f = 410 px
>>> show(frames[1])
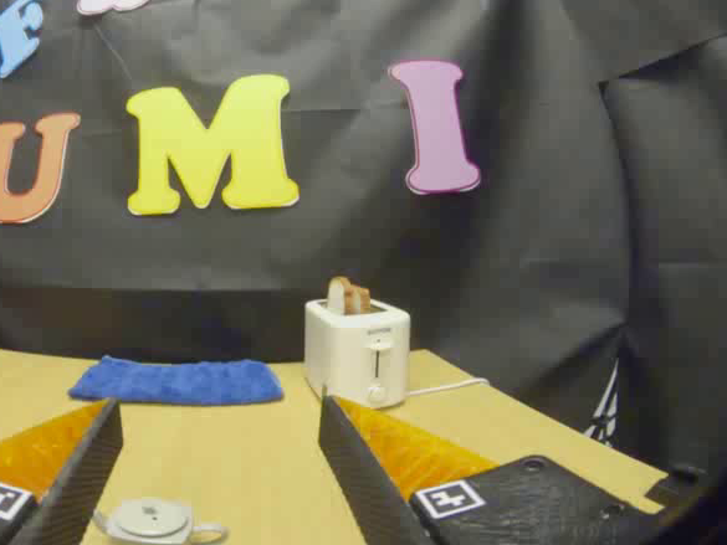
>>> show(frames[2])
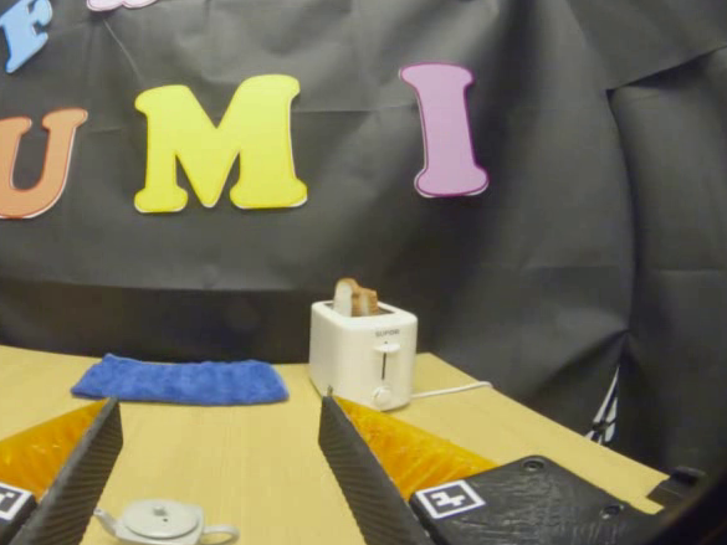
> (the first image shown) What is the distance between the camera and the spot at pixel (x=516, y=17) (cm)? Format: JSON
{"answer_cm": 72.8}
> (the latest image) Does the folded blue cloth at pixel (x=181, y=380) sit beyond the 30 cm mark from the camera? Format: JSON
{"answer": true}
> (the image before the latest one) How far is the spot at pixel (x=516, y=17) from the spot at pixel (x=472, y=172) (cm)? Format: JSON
{"answer_cm": 49.5}
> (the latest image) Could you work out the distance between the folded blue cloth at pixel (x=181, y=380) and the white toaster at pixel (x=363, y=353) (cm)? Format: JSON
{"answer_cm": 32.0}
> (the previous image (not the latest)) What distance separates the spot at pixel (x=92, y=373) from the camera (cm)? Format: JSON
{"answer_cm": 57.1}
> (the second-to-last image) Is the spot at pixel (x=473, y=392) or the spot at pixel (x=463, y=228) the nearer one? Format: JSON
{"answer": "spot at pixel (x=473, y=392)"}
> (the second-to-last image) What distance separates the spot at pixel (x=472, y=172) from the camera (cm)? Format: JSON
{"answer_cm": 74.7}
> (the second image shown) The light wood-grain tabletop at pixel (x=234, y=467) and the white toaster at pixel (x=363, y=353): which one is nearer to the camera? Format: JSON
{"answer": "light wood-grain tabletop"}
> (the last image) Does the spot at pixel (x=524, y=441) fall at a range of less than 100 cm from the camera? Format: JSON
{"answer": true}
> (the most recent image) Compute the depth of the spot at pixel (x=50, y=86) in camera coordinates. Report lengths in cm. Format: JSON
{"answer_cm": 62.4}
